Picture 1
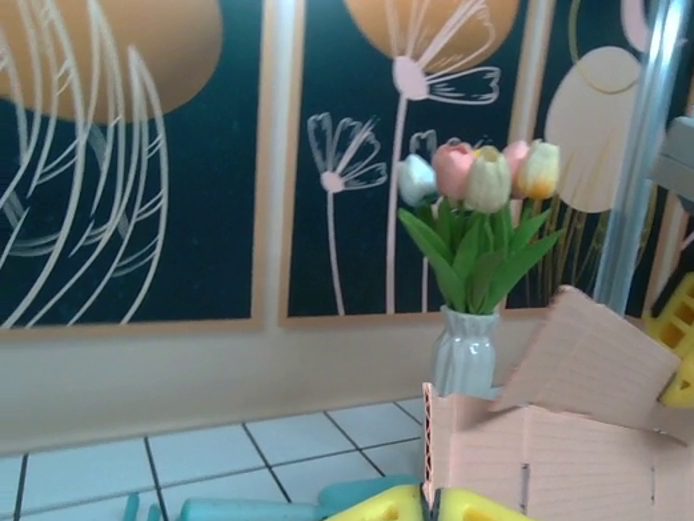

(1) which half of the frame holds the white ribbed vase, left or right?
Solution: right
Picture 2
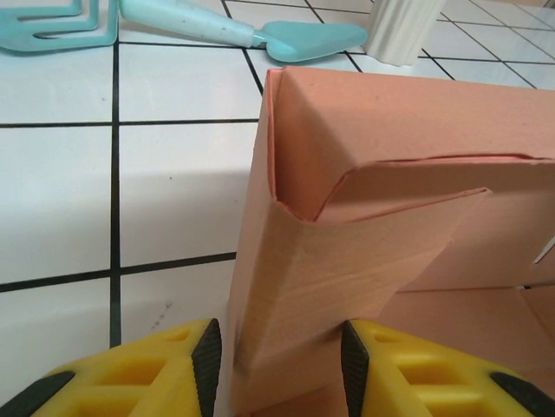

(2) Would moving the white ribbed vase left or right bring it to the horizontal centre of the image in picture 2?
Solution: left
